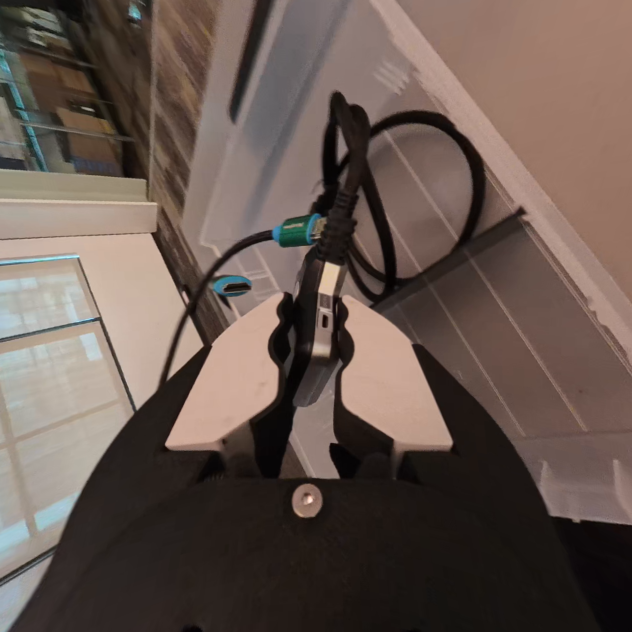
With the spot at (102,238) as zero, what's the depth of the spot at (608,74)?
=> -2.61 m.
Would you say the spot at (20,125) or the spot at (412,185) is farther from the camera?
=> The spot at (20,125).
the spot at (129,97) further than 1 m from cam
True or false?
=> True.
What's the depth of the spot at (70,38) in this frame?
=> 3.16 m.
